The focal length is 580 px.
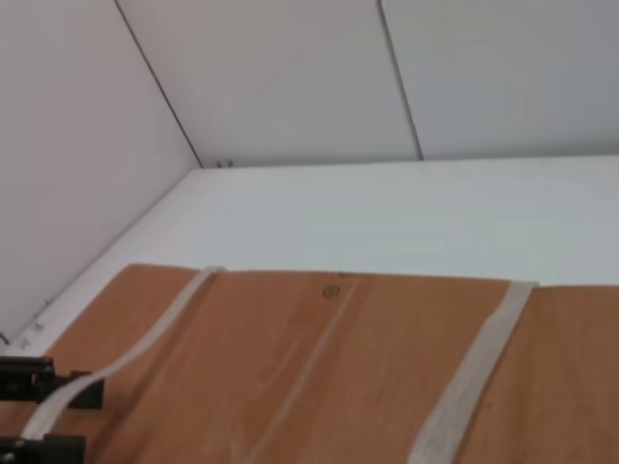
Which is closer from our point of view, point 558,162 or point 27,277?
point 558,162

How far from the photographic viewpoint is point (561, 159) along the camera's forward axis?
0.63 m

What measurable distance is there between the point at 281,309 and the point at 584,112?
37.1 cm

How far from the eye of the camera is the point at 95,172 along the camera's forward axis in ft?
2.73

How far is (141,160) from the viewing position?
89.4 cm

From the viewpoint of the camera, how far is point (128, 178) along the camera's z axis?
876 mm

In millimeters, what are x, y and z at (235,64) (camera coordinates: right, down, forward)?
(-110, -232, 806)

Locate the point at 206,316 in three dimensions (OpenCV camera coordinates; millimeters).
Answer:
(-105, 80, 560)

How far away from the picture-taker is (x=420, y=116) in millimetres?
709

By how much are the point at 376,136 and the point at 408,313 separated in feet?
1.15

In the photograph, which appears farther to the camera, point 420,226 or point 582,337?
point 420,226

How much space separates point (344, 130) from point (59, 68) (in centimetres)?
38.7

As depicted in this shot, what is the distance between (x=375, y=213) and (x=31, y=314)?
18.02 inches

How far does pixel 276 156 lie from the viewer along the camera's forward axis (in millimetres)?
881

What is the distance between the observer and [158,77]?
90.2cm

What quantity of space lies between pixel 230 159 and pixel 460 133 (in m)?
0.39

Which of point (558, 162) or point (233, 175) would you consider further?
point (233, 175)

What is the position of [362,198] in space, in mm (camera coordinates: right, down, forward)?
(56, -42, 703)

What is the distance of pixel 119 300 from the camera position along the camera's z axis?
2.085 ft

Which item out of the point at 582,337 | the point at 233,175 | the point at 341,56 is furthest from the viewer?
the point at 233,175

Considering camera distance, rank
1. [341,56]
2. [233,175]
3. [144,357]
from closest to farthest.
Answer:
1. [144,357]
2. [341,56]
3. [233,175]

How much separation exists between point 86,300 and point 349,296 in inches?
15.07

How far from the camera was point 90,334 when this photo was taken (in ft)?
1.97
